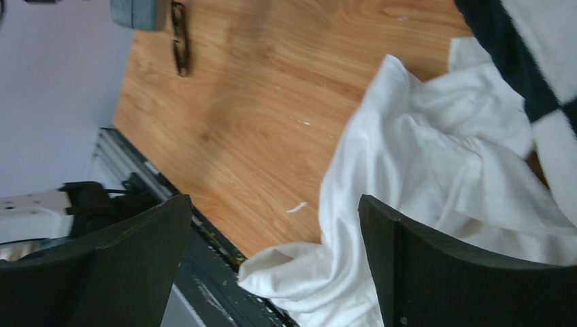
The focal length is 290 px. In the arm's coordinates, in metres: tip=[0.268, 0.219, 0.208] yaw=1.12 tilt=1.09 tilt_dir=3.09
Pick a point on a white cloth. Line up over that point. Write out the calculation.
White cloth: pixel (435, 142)
Going straight down, the gripper lands at: (390, 194)
Offset right in the picture ≈ 0.051 m
Offset up in the picture ≈ 0.045 m
Picture right, in the arm's axes = (cos(yaw), sin(yaw)) = (cos(1.12), sin(1.12)) = (0.436, 0.900)
Picture up, in the arm's axes = (-sin(yaw), cos(yaw)) = (-0.900, 0.436)
Move = offset right × picture right + offset up × picture up = 0.051 × (0.436, 0.900) + 0.045 × (-0.900, 0.436) = (-0.018, 0.066) m
Target = tip + move = (0.268, 0.219) + (-0.018, 0.066) = (0.250, 0.285) m
Length of the move = √((-0.018)² + 0.066²) = 0.068 m
Lined up already (within 0.02 m)? 0.068 ≥ 0.02, so no
